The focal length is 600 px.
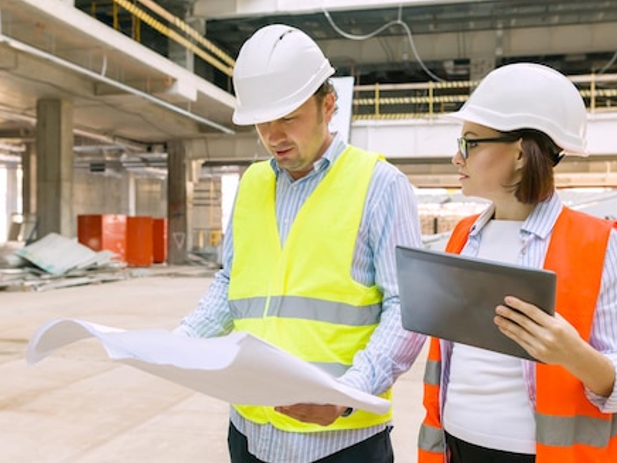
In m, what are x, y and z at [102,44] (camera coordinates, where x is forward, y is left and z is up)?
(12.62, 4.20, 3.82)

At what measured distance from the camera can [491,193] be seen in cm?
149

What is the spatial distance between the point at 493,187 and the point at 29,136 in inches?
952

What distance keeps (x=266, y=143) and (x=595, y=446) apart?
1071 mm

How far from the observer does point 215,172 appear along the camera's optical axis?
894 inches

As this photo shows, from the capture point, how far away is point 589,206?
820 centimetres

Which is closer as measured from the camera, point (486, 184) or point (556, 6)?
point (486, 184)

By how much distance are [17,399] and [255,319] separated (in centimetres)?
408

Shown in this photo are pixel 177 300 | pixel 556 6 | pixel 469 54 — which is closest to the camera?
pixel 177 300

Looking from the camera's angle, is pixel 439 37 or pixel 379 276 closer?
pixel 379 276

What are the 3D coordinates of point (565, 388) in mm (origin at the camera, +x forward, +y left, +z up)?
(1268, -558, -341)

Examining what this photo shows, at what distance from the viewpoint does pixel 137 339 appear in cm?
122

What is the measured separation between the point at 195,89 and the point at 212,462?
13.9m

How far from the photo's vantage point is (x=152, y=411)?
15.1ft

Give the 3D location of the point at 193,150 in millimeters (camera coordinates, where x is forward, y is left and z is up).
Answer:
(21781, 4095, 2880)

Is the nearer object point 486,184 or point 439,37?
point 486,184

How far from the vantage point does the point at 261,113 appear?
1.50 m

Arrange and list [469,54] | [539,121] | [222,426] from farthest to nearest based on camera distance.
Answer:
[469,54] > [222,426] > [539,121]

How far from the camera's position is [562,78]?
56.1 inches

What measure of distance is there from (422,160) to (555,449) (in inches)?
717

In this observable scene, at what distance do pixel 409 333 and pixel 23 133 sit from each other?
24.2 m

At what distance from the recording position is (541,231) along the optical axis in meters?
1.40

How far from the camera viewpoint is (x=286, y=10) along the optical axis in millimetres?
17390
